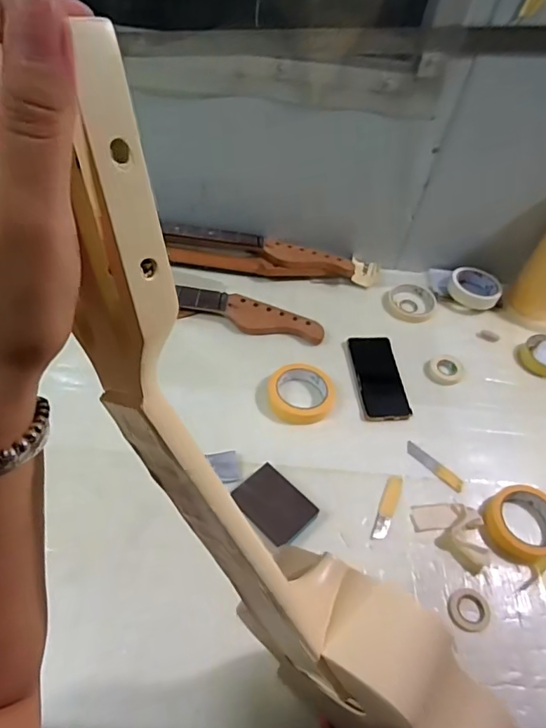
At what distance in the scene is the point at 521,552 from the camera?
2.088 ft

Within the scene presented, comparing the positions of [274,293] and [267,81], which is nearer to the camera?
[267,81]

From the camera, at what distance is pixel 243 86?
2.702 feet

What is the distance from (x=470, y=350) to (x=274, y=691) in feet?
2.055

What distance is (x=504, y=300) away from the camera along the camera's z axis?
985 mm

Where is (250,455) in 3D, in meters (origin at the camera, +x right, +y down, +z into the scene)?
(-0.033, 0.134, 0.698)

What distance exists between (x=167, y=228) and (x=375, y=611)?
783 millimetres

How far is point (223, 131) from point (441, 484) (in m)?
0.661

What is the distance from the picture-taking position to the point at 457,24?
71.8 centimetres

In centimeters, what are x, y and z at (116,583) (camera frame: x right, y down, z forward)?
(-18.4, 25.9, 55.6)

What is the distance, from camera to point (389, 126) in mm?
841

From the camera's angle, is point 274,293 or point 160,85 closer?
point 160,85

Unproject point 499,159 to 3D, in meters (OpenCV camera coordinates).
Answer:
(0.395, -0.352, 0.915)

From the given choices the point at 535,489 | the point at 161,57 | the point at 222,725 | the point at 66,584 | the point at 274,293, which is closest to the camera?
the point at 222,725

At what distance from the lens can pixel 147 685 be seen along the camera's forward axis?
0.513m

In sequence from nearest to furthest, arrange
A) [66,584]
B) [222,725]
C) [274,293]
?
[222,725] → [66,584] → [274,293]

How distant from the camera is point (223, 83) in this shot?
81.9cm

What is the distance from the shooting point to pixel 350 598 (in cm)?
32.2

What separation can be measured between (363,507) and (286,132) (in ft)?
2.039

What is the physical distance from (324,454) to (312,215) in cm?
47.1

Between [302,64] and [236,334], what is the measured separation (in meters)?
0.414

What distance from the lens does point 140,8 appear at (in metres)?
0.728

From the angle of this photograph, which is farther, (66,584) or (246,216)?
(246,216)
